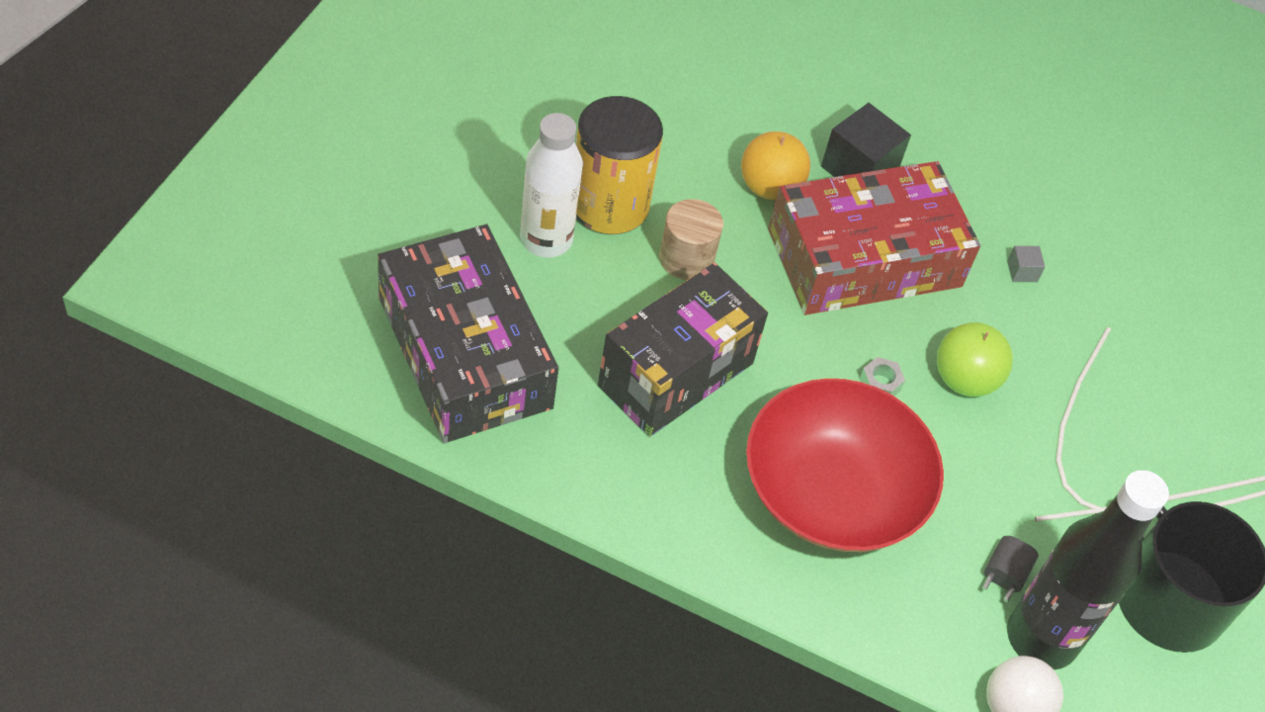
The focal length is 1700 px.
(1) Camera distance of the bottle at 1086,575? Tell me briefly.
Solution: 4.0 feet, roughly.
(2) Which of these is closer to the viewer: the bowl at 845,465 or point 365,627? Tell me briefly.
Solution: The bowl at 845,465.
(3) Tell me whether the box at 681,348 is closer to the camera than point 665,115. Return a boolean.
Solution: True
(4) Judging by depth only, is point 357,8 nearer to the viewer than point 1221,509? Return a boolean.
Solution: False
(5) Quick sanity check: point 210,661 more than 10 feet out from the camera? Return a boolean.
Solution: False
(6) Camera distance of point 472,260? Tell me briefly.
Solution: Roughly 4.7 feet.
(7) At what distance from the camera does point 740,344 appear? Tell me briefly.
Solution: It's 4.6 feet away.
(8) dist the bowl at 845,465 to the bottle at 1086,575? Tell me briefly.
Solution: roughly 0.8 feet
